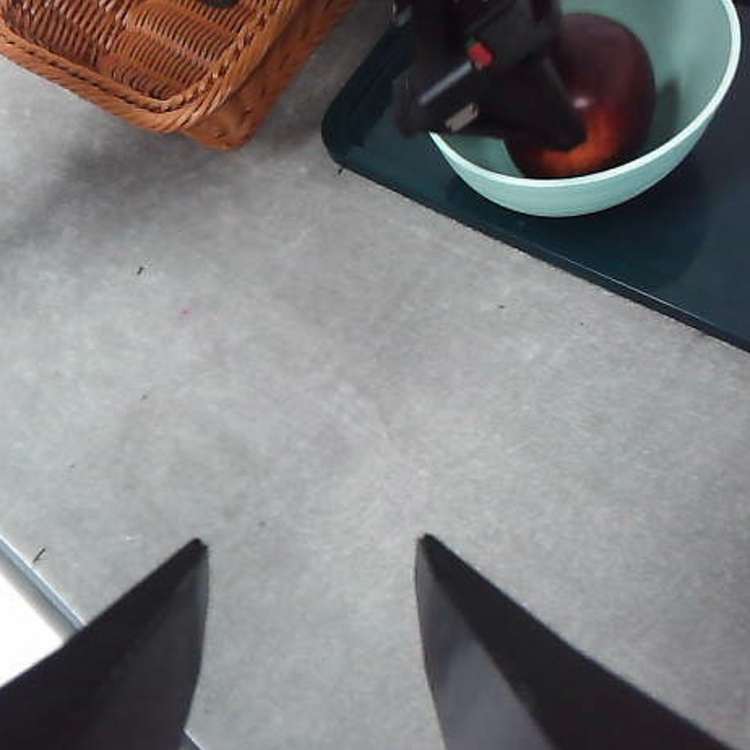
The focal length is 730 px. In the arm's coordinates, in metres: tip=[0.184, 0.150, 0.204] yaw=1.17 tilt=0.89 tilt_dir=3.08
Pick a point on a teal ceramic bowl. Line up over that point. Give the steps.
Teal ceramic bowl: pixel (690, 38)
Going straight down, the gripper lands at: (487, 664)
Gap right in the picture: about 0.110 m
Gap up in the picture: about 0.227 m
Picture right, in the arm's axes = (cos(yaw), sin(yaw)) = (cos(1.17), sin(1.17)) = (0.390, 0.921)
Picture up, in the arm's axes = (-sin(yaw), cos(yaw)) = (-0.921, 0.390)
Move = gap right * picture right + gap up * picture up = 0.110 * (0.390, 0.921) + 0.227 * (-0.921, 0.390) = (-0.166, 0.190) m
New position = tip + move = (0.184, 0.150) + (-0.166, 0.190) = (0.018, 0.340) m
Distance to move = sqrt((-0.166)^2 + 0.190^2) = 0.252 m
Lined up already (within 0.02 m)? 0.252 >= 0.02, so no
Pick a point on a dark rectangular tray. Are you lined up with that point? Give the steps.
Dark rectangular tray: pixel (708, 249)
Going straight down, the gripper lands at: (487, 664)
Gap right in the picture: about 0.106 m
Gap up in the picture: about 0.156 m
Picture right, in the arm's axes = (cos(yaw), sin(yaw)) = (cos(1.17), sin(1.17)) = (0.390, 0.921)
Picture up, in the arm's axes = (-sin(yaw), cos(yaw)) = (-0.921, 0.390)
Move = gap right * picture right + gap up * picture up = 0.106 * (0.390, 0.921) + 0.156 * (-0.921, 0.390) = (-0.102, 0.158) m
New position = tip + move = (0.184, 0.150) + (-0.102, 0.158) = (0.082, 0.308) m
Distance to move = sqrt((-0.102)^2 + 0.158^2) = 0.188 m
Lined up (within 0.02 m)? 0.188 >= 0.02, so no
